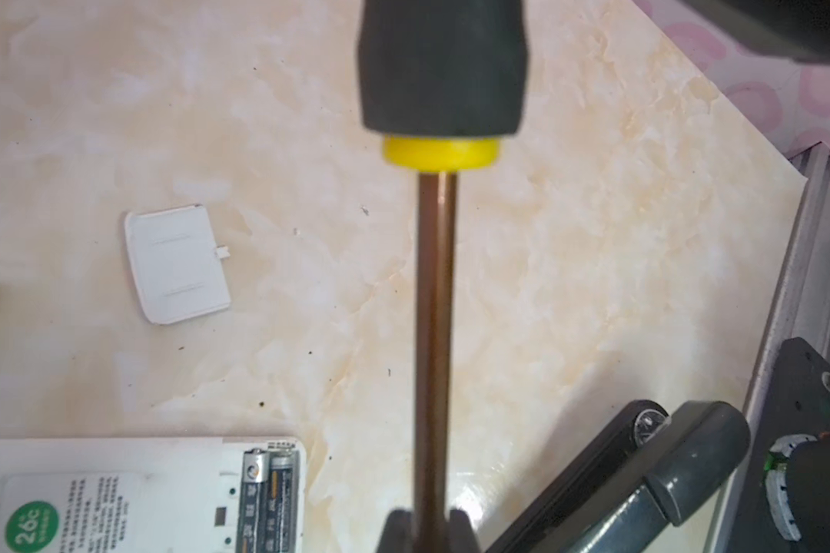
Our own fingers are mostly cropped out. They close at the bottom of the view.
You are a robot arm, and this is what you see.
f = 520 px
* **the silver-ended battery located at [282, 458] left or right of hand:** Left.
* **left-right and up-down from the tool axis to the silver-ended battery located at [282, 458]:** 56 millimeters left / 81 millimeters down.
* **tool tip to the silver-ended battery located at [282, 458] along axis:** 93 millimeters.
